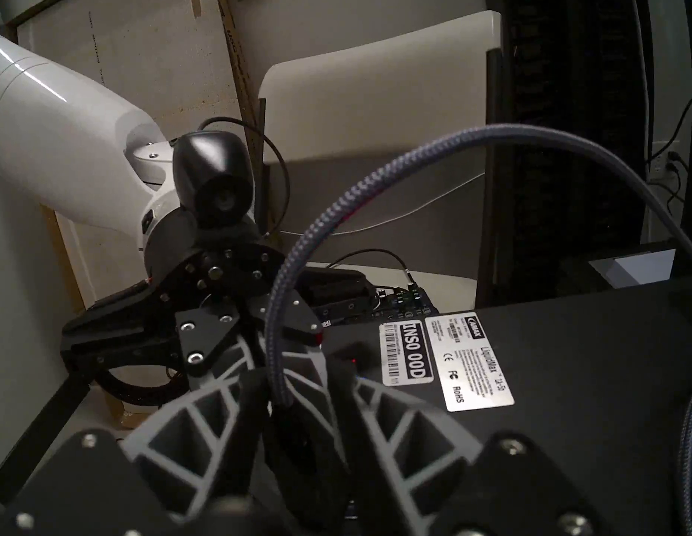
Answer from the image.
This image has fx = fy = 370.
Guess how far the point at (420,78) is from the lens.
The point at (420,78) has a depth from the camera of 60.8 centimetres.
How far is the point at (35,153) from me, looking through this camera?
The range from the camera to the point at (35,153) is 20.0 centimetres.
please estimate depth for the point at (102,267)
The camera sees the point at (102,267) at a depth of 90.5 centimetres.
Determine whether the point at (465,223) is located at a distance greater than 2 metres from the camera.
no
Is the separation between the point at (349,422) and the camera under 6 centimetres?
no
